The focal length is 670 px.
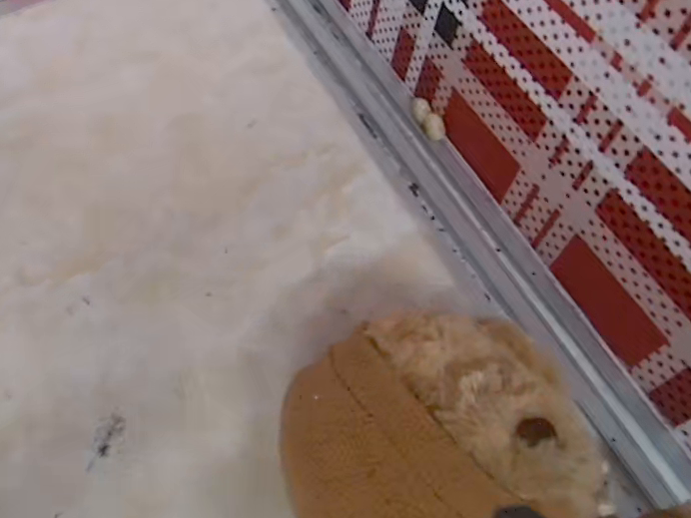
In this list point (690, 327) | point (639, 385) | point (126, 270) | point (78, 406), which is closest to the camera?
point (78, 406)

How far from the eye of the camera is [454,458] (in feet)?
0.84

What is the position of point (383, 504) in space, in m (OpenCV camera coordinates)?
(0.009, 0.078, 0.255)

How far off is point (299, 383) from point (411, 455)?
2.40 inches

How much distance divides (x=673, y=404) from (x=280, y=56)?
0.29 meters

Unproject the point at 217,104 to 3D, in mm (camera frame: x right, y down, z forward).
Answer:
(-85, -96, 434)

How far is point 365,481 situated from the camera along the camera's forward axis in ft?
0.86

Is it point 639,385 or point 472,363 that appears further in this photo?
point 639,385

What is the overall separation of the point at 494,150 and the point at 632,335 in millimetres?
126

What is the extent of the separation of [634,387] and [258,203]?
229mm

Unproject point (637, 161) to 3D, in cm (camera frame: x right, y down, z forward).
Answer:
(13.6, -4.8, 38.2)

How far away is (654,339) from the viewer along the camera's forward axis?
0.42m

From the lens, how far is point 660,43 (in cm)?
34.3

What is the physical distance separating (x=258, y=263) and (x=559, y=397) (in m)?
0.17

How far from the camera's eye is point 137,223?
38.3 cm

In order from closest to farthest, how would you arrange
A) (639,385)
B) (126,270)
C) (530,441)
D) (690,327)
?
(530,441) → (126,270) → (690,327) → (639,385)

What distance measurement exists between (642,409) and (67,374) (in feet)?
1.03

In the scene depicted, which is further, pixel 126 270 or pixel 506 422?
pixel 126 270

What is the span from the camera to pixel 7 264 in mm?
357

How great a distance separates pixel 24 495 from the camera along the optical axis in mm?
306

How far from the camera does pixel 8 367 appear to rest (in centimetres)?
33.0

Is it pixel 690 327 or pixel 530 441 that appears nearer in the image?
pixel 530 441

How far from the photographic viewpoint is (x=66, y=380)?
0.33 m
